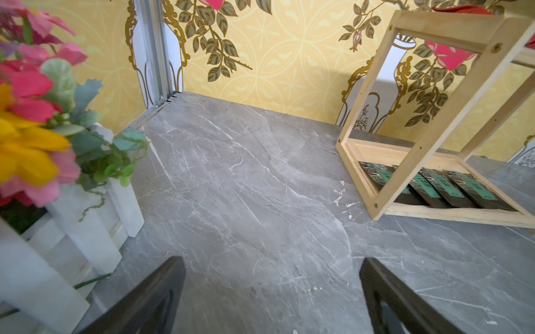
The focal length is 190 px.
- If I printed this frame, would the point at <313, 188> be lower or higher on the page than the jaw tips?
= higher
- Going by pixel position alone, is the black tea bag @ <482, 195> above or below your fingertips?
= above
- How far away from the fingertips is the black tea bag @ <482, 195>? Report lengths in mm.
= 443
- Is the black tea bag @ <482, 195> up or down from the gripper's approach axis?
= down
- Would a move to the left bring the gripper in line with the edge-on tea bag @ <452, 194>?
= no
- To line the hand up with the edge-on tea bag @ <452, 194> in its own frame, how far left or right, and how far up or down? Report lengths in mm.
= right: 309; down: 99
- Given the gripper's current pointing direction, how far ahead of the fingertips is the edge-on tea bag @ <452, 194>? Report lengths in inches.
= 7.7
